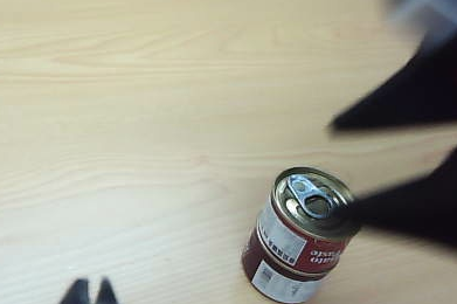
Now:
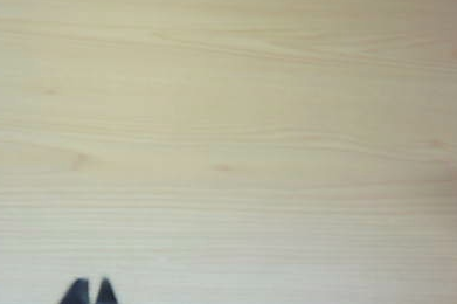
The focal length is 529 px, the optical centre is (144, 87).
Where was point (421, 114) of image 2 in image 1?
[191, 126]
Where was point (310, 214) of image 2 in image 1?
[93, 275]
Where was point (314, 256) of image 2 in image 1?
out of view
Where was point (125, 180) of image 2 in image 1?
out of view
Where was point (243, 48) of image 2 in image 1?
[26, 72]
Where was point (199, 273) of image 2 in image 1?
out of view
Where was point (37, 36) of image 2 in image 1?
out of view
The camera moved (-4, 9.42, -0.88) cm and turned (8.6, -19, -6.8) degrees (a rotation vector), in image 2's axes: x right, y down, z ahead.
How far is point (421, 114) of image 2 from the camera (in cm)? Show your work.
Same point in image 1: (191, 126)
Lens distortion: small
Without the rotation = (191, 126) rotated by (-8.6, 19, 6.8) degrees = (373, 233)
Parallax in y = 233 - 114 = 119 px
Pixels from centre = 233 - 87 = 146 px
Depth = (focal length × move down - pixels from centre × move ahead) / parallax = (529 × 9.42 - 146 × (-0.88)) / 119 = (4983.18 - (-128.48)) / 119 = 5111.66 / 119 = 43.0 cm
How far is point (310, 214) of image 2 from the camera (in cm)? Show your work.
Same point in image 1: (93, 275)
Lens distortion: small
Without the rotation = (93, 275) rotated by (-8.6, 19, 6.8) degrees = (244, 378)
Parallax in y = 378 - 214 = 164 px
Pixels from centre = 378 - 87 = 291 px
Depth = (focal length × move down - pixels from centre × move ahead) / parallax = (529 × 9.42 - 291 × (-0.88)) / 164 = (4983.18 - (-256.08)) / 164 = 5239.26 / 164 = 31.9 cm
